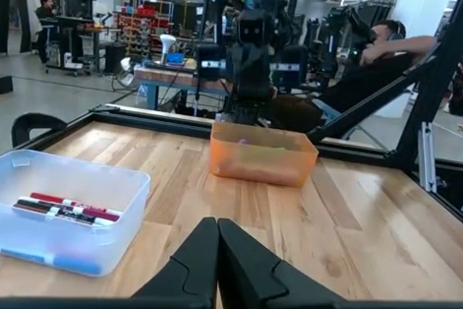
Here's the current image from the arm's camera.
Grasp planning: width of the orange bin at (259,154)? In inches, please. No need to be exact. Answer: about 7 inches
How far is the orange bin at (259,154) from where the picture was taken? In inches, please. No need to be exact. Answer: about 21 inches
